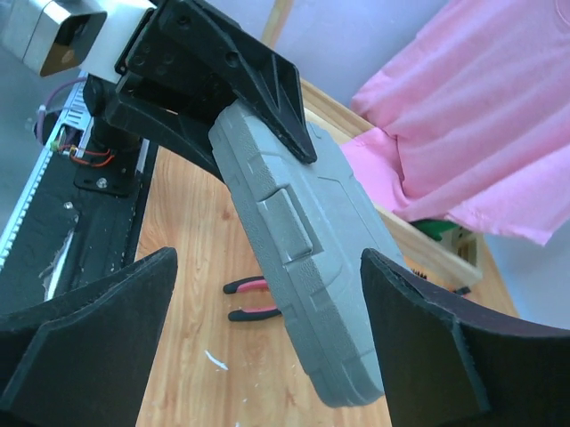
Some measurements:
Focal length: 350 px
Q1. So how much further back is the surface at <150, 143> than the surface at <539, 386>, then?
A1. It's 49.6 centimetres farther away.

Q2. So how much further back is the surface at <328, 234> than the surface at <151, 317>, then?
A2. It's 7.6 centimetres farther away.

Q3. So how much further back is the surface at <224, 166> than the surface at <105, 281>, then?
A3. It's 12.5 centimetres farther away.

